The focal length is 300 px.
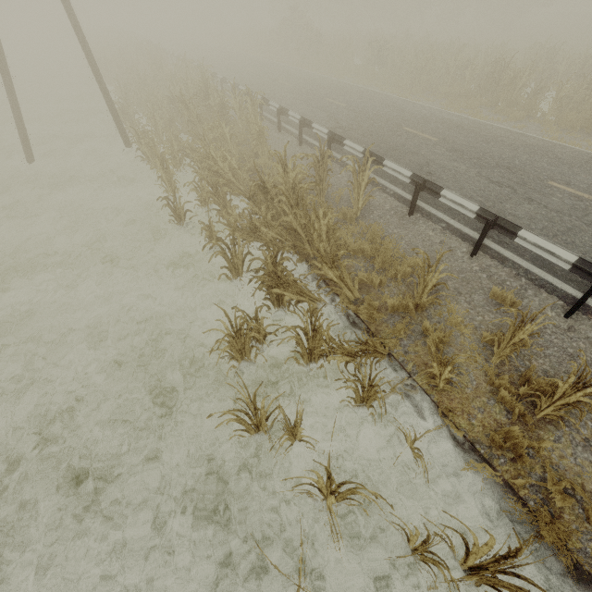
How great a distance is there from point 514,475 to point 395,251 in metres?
4.13

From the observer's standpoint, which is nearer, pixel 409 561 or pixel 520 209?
pixel 409 561

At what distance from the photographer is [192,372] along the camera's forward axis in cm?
568

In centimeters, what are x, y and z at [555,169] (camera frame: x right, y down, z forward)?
(774, -377, 883)

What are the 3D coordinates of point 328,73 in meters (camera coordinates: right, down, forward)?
(2.37, -16.05, 21.36)

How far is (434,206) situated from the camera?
25.6 ft

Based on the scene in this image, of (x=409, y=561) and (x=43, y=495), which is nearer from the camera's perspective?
(x=409, y=561)

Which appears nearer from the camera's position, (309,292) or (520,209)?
(309,292)

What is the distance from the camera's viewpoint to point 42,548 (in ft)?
12.8

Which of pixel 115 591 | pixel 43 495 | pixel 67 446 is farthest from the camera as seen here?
pixel 67 446

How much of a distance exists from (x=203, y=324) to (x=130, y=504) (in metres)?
3.30

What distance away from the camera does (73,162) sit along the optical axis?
516 inches

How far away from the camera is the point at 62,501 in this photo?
427 cm

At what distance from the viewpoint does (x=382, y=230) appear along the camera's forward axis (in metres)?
7.40

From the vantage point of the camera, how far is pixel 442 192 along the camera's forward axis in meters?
6.91

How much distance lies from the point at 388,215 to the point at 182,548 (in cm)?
781

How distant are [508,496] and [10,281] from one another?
11.3 meters

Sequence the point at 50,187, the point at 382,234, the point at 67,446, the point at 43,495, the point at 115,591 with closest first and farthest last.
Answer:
1. the point at 115,591
2. the point at 43,495
3. the point at 67,446
4. the point at 382,234
5. the point at 50,187

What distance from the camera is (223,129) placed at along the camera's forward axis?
33.2ft

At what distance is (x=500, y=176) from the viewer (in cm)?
865

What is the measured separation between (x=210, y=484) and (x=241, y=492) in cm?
49

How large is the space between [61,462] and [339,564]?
4.38m
